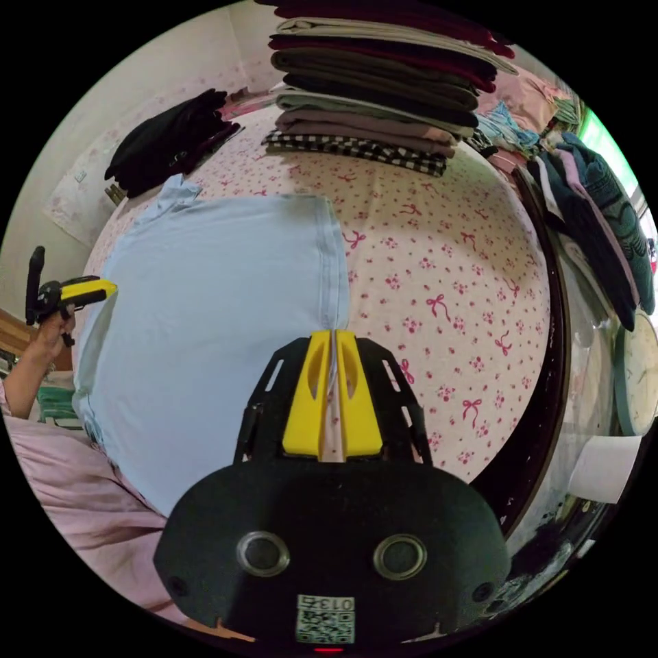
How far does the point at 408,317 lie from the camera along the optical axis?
185 millimetres

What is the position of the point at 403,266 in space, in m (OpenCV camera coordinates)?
(0.083, -0.077, 0.200)

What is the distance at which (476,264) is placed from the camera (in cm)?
19.8

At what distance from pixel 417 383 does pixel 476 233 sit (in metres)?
0.239

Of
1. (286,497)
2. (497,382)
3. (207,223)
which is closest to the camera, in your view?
(286,497)

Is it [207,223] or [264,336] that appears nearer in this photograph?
[264,336]

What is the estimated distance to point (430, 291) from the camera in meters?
0.191

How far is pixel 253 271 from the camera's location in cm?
20.7

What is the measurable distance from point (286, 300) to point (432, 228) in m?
0.213

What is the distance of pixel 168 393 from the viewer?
17.4cm

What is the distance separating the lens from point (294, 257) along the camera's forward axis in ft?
0.686

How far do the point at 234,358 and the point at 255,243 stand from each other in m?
0.146

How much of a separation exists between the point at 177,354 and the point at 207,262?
0.127 m

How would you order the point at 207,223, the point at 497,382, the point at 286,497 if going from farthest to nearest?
1. the point at 207,223
2. the point at 497,382
3. the point at 286,497

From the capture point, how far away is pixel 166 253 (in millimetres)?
232

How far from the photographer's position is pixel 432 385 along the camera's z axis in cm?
16.8

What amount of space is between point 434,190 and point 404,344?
26.9 cm

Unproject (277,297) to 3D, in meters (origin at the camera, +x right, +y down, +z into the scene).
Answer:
(-0.056, -0.039, 0.197)

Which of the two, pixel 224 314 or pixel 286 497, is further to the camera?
pixel 224 314

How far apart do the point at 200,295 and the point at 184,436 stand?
17.1 centimetres

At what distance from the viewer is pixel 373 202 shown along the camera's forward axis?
227 millimetres

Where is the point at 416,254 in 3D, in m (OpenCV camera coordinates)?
(0.102, -0.095, 0.203)

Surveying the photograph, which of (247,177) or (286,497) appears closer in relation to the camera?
(286,497)
